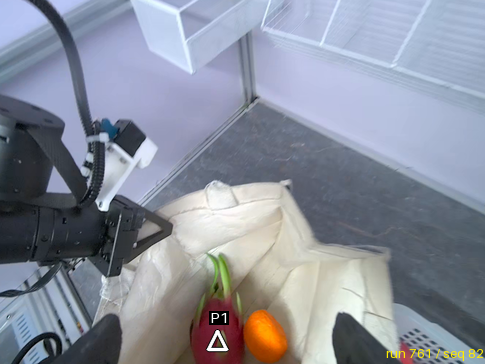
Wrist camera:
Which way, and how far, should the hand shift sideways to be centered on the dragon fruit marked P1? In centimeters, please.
Left by 1.0 cm.

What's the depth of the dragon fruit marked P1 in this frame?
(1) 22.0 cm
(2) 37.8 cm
2

